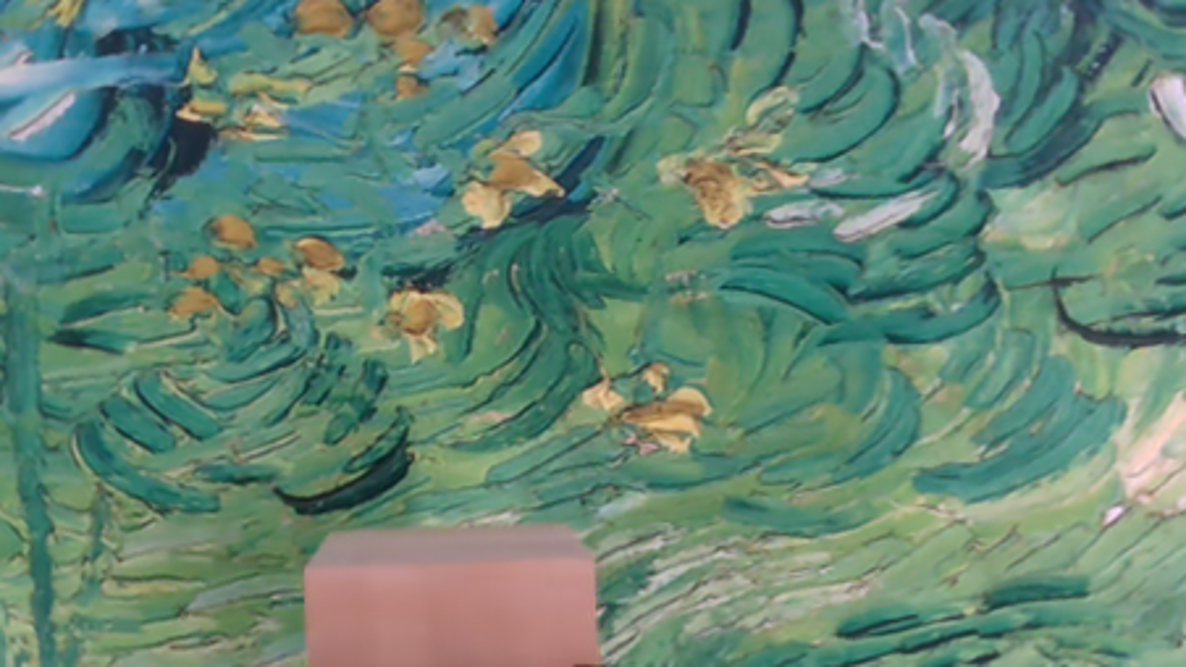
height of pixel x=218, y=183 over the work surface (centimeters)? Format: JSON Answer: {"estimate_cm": 0.0}
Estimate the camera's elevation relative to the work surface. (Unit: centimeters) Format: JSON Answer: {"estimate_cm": 34.6}
